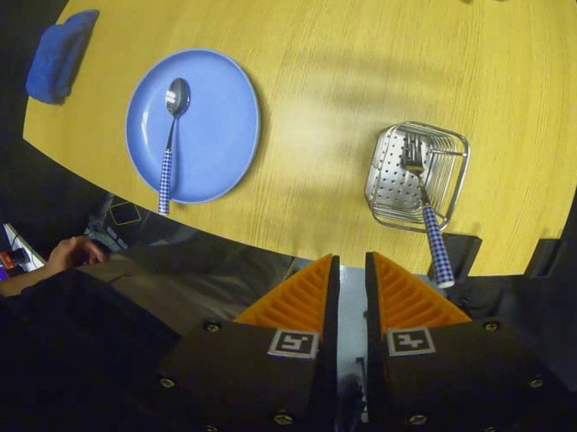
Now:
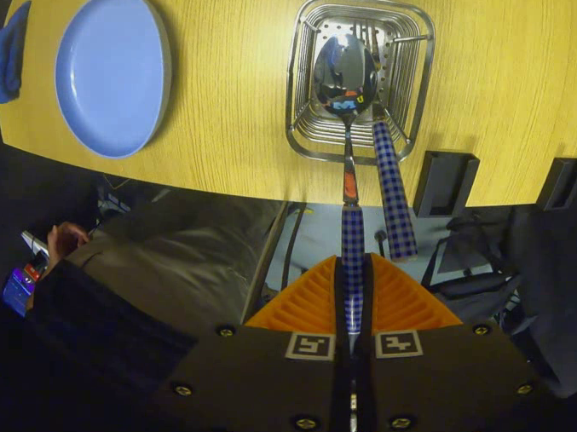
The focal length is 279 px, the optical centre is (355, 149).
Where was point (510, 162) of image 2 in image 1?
[505, 242]
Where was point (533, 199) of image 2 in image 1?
[522, 271]
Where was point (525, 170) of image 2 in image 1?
[516, 248]
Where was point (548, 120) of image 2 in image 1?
[536, 209]
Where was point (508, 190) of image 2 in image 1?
[502, 263]
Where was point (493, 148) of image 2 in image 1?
[492, 232]
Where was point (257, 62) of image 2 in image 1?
[330, 151]
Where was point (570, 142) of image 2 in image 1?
[553, 226]
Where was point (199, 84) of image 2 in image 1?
[277, 158]
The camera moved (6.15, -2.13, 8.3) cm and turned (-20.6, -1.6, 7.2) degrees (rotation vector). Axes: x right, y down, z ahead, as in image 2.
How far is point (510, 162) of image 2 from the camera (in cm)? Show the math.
In image 1: (505, 242)
Lens distortion: too large to triangulate
Depth by eye ≈ 29.2 cm
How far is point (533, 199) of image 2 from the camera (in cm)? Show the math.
In image 1: (522, 271)
Lens distortion: too large to triangulate
Depth by eye ≈ 32.0 cm
